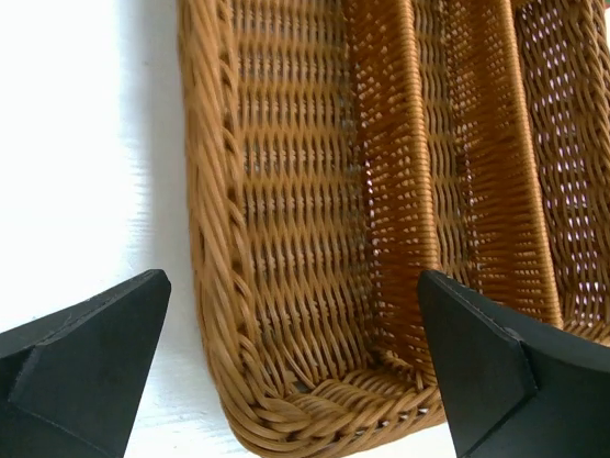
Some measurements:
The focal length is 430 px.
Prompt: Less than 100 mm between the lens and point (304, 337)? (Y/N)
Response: N.

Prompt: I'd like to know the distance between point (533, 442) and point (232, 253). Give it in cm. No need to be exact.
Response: ~11 cm.

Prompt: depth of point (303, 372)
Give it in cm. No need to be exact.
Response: ~22 cm.

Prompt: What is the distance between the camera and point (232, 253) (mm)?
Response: ~155 mm.

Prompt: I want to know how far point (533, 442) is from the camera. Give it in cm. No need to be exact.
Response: ~7 cm.

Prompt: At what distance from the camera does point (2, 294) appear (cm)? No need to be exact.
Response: ~17 cm.

